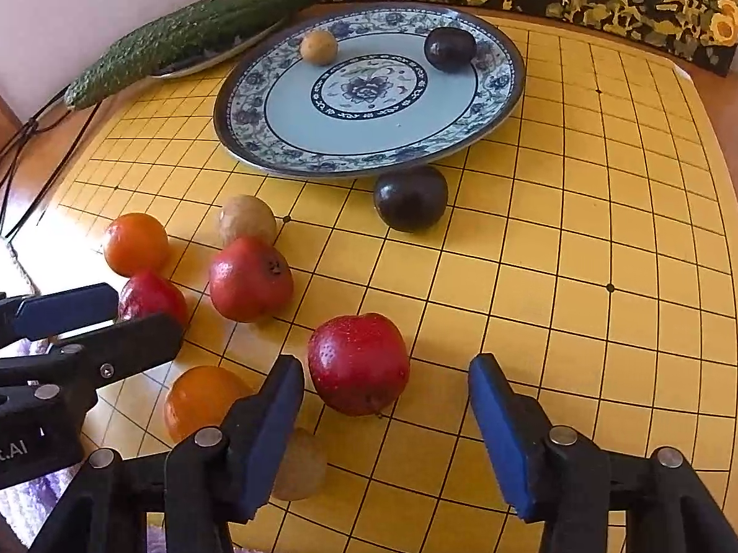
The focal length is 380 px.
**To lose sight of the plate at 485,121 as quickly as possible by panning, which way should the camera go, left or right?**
left

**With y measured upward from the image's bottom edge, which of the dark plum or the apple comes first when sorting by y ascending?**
the apple

